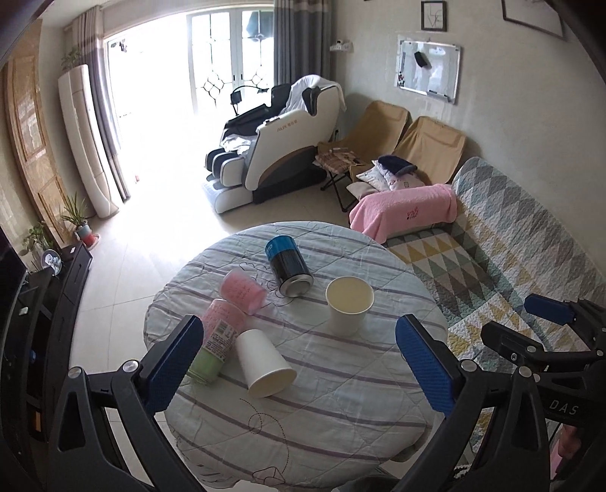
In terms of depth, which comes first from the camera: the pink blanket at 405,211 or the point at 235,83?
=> the pink blanket at 405,211
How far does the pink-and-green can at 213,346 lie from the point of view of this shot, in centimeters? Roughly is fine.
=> around 30 centimeters
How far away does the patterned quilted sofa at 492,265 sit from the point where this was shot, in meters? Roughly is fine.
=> around 0.89 meters
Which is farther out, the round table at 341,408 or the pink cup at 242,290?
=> the pink cup
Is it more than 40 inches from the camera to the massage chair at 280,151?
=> yep
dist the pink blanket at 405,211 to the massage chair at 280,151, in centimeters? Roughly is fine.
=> around 116 centimeters
